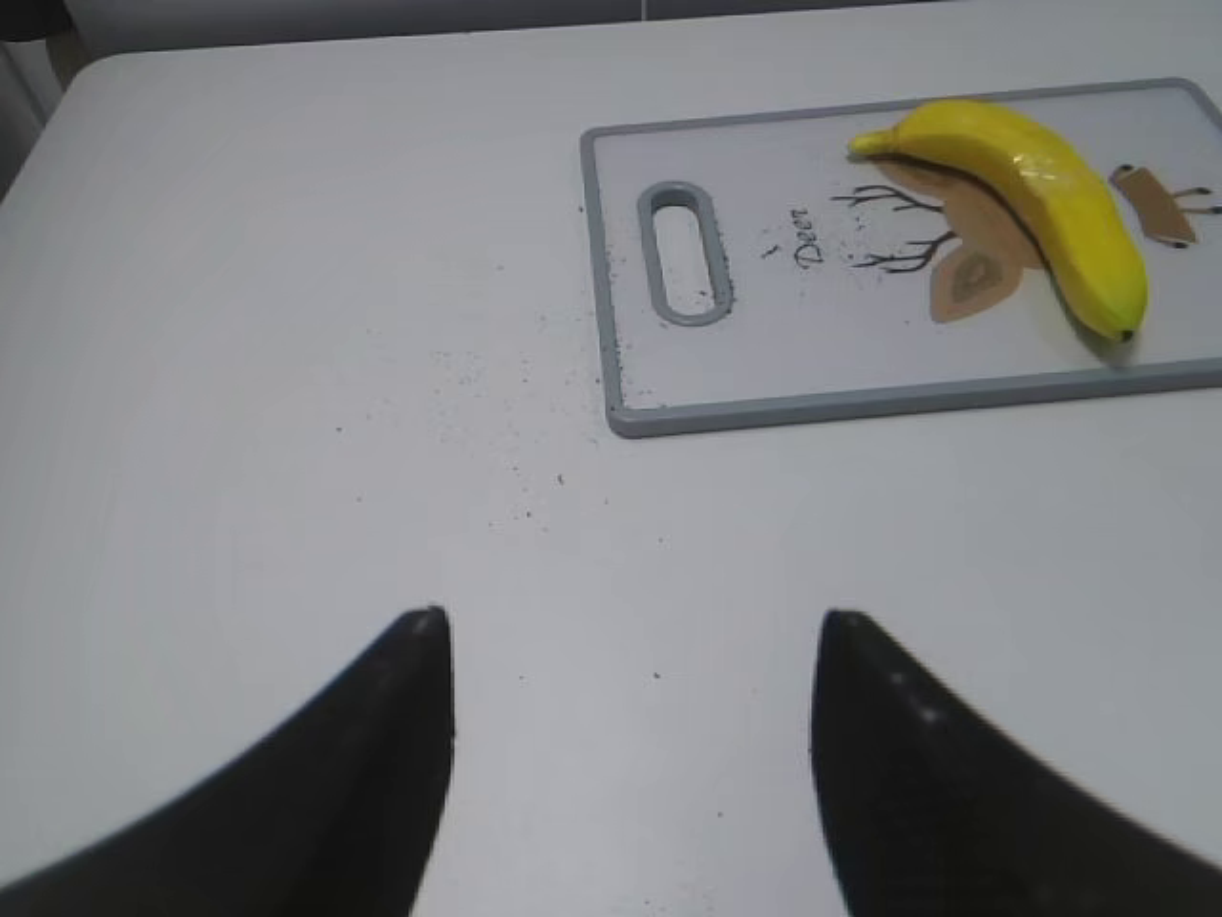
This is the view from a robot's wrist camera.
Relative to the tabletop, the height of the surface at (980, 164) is 2.1 centimeters.
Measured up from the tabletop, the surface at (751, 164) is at 0.0 centimeters.
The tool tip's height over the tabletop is 21.4 centimeters.
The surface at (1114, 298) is 3.1 centimeters above the tabletop.
